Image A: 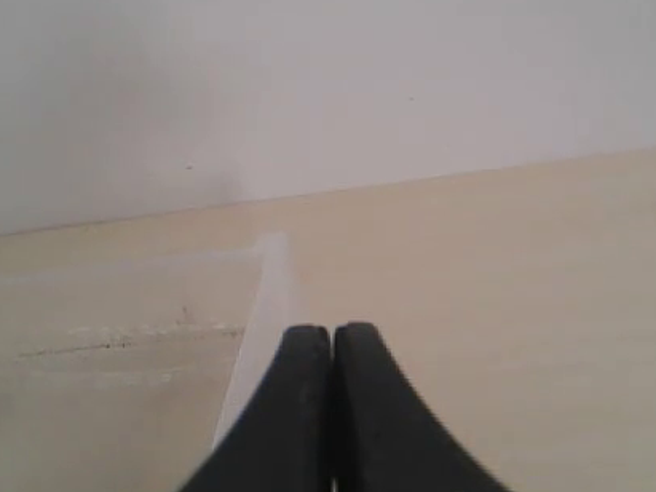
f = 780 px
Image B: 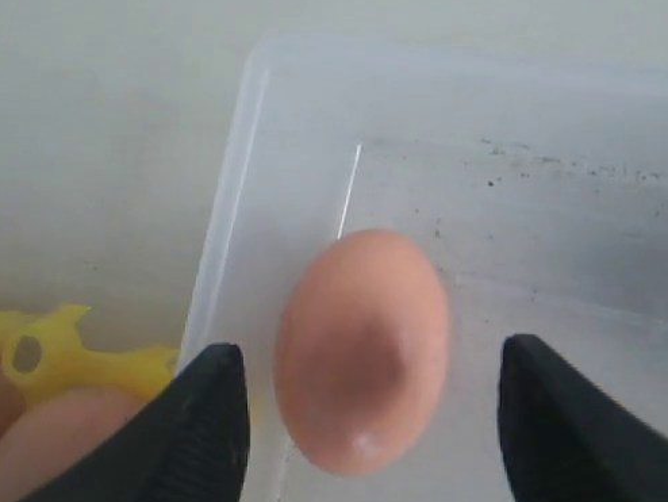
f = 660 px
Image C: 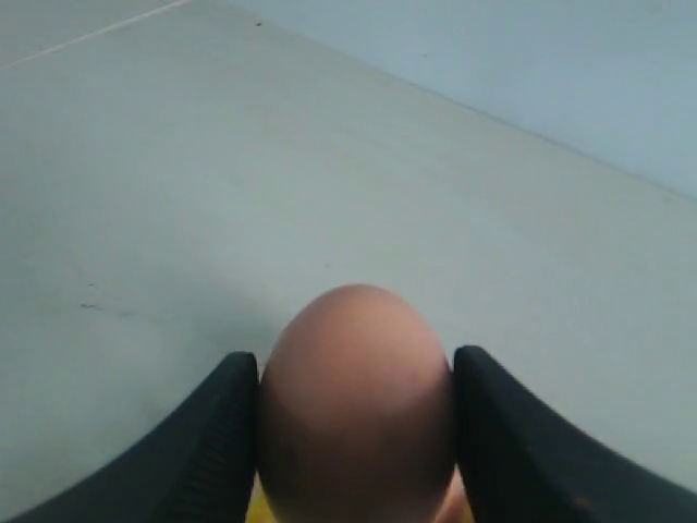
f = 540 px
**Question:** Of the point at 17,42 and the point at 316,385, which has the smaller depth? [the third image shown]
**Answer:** point at 316,385

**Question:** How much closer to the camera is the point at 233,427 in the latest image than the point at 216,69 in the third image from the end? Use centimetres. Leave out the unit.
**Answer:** 54.3

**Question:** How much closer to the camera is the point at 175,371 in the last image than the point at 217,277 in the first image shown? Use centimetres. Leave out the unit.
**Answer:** 18.3

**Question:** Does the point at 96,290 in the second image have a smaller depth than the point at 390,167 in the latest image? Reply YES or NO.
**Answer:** YES.

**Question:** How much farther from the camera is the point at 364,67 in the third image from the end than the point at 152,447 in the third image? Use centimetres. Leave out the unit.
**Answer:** 55.6

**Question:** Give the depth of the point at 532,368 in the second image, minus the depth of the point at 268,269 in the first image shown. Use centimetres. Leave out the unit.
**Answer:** -35.3

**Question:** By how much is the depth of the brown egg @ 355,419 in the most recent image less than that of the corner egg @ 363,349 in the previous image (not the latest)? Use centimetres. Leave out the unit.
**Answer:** 5.9

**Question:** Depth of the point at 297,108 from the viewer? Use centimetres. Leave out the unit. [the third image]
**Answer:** 50.3

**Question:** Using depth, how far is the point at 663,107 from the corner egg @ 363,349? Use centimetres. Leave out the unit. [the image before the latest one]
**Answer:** 10.2

